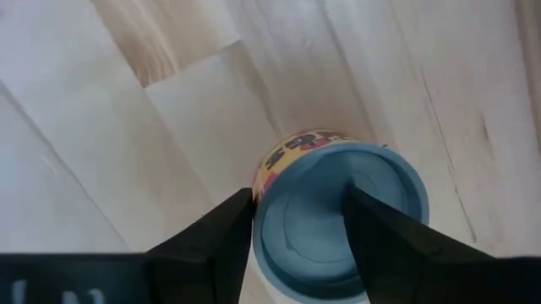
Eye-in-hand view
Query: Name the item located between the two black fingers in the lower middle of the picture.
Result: A round blue cup-like container
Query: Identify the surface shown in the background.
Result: A light wooden surface
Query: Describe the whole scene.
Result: A black gripper reaches in from the bottom of the picture, with its two fingers around a round, blue, cup-like container. Part of the container's outer side shows a yellow and reddish pattern. The pale wood-grain surface around it is otherwise clear, and the picture is a little blurry.
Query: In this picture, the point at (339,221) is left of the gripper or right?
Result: From what I can see, right.
